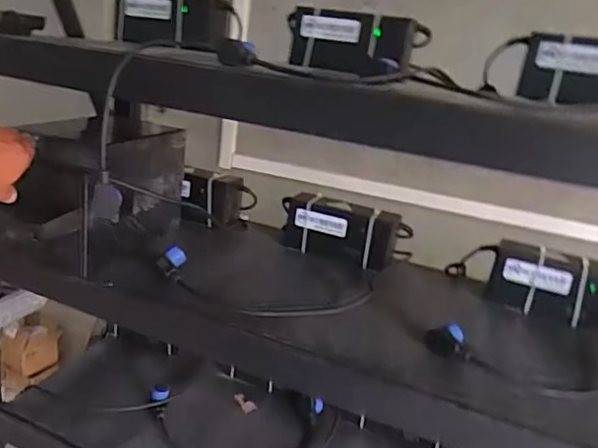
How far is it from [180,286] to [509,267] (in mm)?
477

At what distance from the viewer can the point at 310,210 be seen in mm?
906

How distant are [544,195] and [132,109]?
952 mm

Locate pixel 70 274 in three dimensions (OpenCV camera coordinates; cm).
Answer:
(-31.1, 6.9, 72.6)

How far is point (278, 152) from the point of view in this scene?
1.520m

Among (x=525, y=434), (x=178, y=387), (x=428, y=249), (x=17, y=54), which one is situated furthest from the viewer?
(x=428, y=249)

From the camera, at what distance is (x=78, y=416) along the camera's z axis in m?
0.872

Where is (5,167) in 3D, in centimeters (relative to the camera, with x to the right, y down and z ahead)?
(-31.3, -6.1, 56.7)

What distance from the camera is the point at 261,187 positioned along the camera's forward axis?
1.645 m

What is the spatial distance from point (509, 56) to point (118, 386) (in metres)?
0.820

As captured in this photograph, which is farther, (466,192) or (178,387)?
(466,192)

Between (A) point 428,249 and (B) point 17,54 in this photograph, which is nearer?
(B) point 17,54

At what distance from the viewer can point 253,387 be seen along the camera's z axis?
1.031 meters

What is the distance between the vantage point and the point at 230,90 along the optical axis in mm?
578

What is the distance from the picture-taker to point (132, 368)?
1.012m

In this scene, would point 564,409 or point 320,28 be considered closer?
point 564,409

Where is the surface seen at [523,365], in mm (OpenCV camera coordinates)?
(261, 167, 662)

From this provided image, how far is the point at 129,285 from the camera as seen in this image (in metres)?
0.739

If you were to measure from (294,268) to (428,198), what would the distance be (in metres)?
0.720

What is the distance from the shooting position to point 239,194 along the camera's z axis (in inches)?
39.11

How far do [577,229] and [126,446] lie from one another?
114.5 cm

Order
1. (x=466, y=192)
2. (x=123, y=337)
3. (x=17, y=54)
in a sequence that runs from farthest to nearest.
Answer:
(x=466, y=192), (x=123, y=337), (x=17, y=54)

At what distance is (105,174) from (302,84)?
0.799 feet
